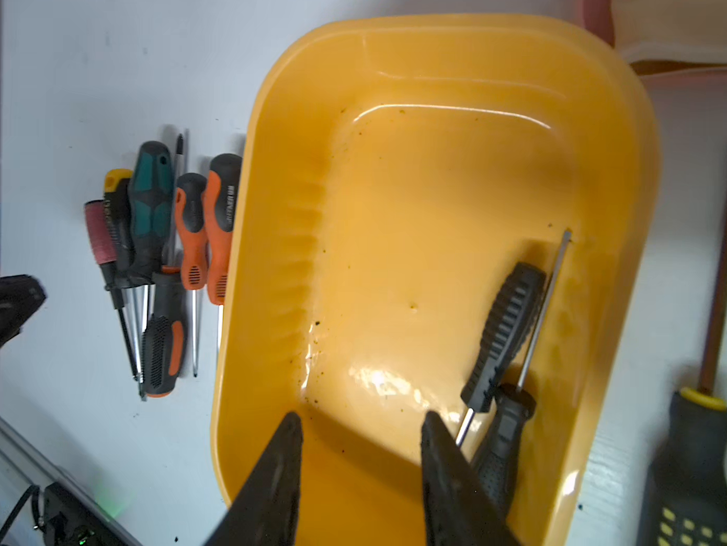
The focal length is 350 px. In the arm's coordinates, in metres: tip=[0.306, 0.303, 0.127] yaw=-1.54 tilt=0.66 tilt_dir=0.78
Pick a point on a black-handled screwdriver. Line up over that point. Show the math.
Black-handled screwdriver: at (496, 457)
Going straight down, the gripper lands at: (452, 330)
Gap right in the picture ≈ 0.026 m
Gap up in the picture ≈ -0.048 m
Picture right, in the arm's axes = (cos(yaw), sin(yaw)) = (cos(-1.54), sin(-1.54)) = (0.031, -1.000)
Picture up, in the arm's axes = (-sin(yaw), cos(yaw)) = (1.000, 0.031)
Move = gap right * picture right + gap up * picture up = 0.026 * (0.031, -1.000) + (-0.048) * (1.000, 0.031) = (-0.047, -0.027) m
Goal = tip + move = (0.306, 0.303) + (-0.047, -0.027) = (0.259, 0.276) m
Distance to move = sqrt((-0.047)^2 + (-0.027)^2) = 0.054 m
Lined up before moving (within 0.02 m)? 0.054 >= 0.02, so no
